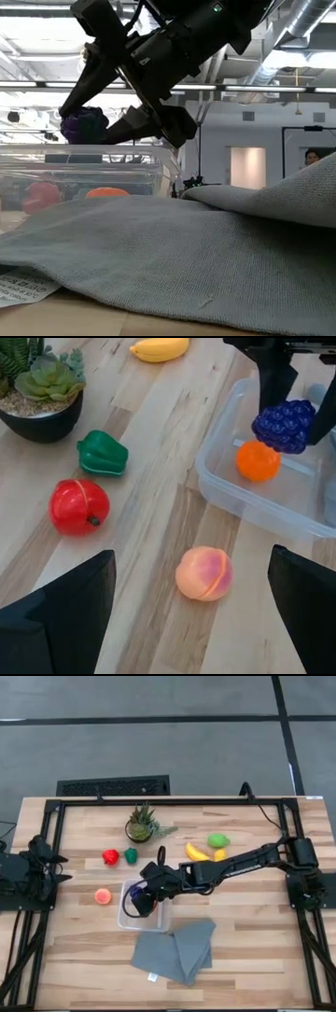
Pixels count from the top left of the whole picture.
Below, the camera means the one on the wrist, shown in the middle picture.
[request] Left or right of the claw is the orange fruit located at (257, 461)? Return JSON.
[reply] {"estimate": "right"}
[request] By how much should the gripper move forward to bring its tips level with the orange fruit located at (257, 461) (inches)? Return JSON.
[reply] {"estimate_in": 10.1}
